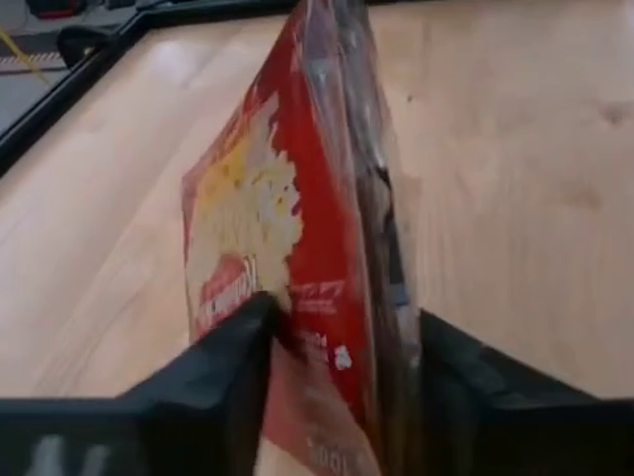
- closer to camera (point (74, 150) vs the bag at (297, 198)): the bag at (297, 198)
